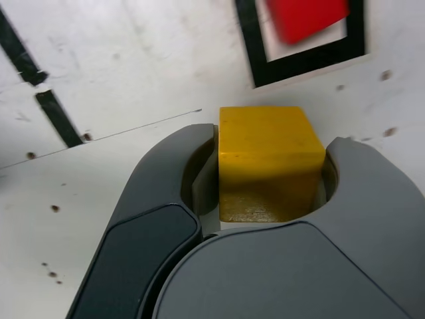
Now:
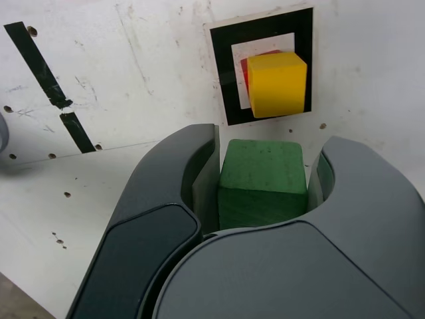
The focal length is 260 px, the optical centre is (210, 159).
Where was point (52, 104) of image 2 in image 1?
[24, 80]
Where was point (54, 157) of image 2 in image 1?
[34, 157]
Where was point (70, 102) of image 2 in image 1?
[45, 74]
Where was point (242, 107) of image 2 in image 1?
[268, 60]
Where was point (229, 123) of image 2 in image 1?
[256, 85]
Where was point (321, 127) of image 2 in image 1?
[383, 76]
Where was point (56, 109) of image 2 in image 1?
[29, 88]
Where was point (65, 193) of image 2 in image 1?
[52, 207]
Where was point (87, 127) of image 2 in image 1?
[70, 109]
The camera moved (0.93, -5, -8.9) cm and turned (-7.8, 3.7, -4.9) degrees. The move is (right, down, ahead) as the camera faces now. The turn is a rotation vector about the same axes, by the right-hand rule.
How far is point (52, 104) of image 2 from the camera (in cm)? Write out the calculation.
In image 1: (24, 80)
Lens distortion: small
Without the rotation = (24, 80) rotated by (7.8, -3.7, 4.9) degrees = (-5, 15)
Parallax in y = 15 - 104 = -89 px
Pixels from centre = 15 - 159 = -144 px
Depth = (focal length * move down - pixels from centre * move ahead) / parallax = (260 * (-5) - (-144) * (-8.9)) / (-89) = (-1300 - 1281.6) / (-89) = -2581.6 / (-89) = 29.0 cm
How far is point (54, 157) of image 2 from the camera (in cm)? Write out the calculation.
In image 1: (34, 157)
Lens distortion: small
Without the rotation = (34, 157) rotated by (7.8, -3.7, 4.9) degrees = (8, 104)
Parallax in y = 104 - 157 = -53 px
Pixels from centre = 104 - 159 = -55 px
Depth = (focal length * move down - pixels from centre * move ahead) / parallax = (260 * (-5) - (-55) * (-8.9)) / (-53) = (-1300 - 489.5) / (-53) = -1789.5 / (-53) = 33.8 cm
